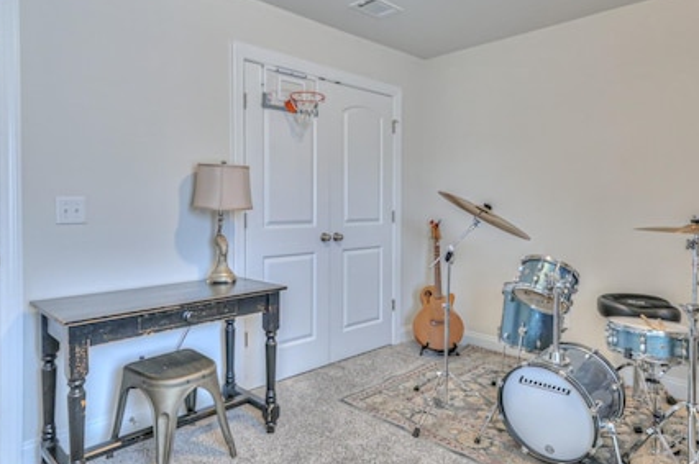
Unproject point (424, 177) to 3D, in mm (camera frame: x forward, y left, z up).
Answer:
(4252, -665, 487)

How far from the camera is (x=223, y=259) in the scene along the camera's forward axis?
264cm

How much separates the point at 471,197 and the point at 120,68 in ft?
8.96

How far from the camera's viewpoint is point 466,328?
13.2ft

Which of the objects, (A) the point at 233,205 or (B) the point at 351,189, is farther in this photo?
(B) the point at 351,189

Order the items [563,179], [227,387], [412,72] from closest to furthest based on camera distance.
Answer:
[227,387], [563,179], [412,72]

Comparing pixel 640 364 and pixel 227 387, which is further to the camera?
pixel 227 387

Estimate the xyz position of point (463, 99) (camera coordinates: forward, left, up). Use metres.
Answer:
(3.98, -0.96, 1.12)

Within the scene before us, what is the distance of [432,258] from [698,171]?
2.00 m

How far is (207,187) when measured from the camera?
249cm

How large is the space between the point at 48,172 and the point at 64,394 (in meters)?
1.04

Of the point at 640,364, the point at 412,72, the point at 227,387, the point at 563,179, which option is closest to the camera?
the point at 640,364

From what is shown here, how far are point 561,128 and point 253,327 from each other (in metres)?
2.56

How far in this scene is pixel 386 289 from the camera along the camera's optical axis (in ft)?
13.0

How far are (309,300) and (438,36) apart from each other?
2.22m

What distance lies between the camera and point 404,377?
10.8 feet

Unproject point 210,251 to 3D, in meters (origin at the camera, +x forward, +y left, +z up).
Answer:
(2.79, 0.82, -0.11)

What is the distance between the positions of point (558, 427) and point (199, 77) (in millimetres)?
2551

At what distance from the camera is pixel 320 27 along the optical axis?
132 inches

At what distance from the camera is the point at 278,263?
3192 mm

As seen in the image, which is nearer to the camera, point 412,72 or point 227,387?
point 227,387

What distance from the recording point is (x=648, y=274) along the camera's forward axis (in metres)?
3.07

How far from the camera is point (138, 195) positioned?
8.16ft
